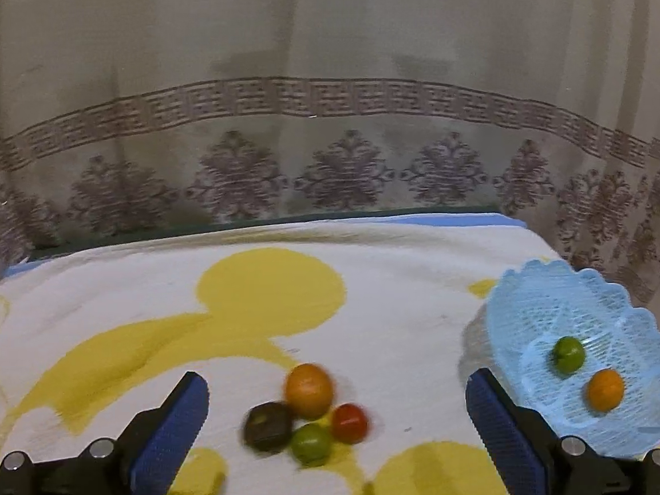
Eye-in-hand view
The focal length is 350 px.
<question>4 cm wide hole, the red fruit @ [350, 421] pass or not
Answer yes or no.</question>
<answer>Yes.</answer>
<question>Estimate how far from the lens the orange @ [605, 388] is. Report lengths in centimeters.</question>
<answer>22.3</answer>
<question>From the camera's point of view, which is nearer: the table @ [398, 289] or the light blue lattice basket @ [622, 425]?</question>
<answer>light blue lattice basket</answer>
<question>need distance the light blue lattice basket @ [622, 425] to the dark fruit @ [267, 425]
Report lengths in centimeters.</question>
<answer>29.5</answer>
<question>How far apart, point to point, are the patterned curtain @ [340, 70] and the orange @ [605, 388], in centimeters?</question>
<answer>43.1</answer>
